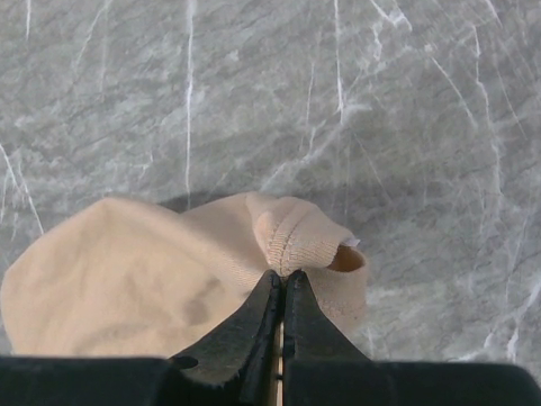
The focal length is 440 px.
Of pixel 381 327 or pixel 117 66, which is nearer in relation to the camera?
pixel 381 327

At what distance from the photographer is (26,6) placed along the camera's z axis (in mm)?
390

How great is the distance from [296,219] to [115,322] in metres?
0.202

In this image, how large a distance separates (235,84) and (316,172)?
0.091 meters

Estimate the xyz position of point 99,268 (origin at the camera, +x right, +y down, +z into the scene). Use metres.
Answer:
(-0.125, 0.048, 0.330)

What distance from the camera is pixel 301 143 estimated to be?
0.325m

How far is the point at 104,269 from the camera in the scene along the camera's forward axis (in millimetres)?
327

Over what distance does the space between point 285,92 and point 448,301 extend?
18.9 cm

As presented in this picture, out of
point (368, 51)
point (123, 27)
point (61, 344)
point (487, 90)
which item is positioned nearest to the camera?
point (487, 90)

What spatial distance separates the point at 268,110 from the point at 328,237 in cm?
18.5

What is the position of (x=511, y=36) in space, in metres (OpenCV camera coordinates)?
(0.159, -0.110, 0.286)

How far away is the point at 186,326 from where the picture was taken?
0.959 feet

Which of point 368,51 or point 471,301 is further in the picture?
point 368,51

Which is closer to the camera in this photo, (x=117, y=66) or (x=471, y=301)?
(x=471, y=301)

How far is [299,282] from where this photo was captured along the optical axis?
4.98 inches

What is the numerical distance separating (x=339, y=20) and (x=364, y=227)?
0.148 meters

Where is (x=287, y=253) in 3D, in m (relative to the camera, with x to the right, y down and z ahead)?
(0.006, 0.019, 0.161)

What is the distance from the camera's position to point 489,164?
0.289m

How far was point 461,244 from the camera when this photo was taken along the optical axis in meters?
0.293

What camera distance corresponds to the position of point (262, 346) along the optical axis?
8.5cm

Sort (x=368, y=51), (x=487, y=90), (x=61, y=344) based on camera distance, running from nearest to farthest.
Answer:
(x=487, y=90) < (x=368, y=51) < (x=61, y=344)

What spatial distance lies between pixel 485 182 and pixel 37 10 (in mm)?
381

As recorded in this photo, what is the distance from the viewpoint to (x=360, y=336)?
1.023 feet
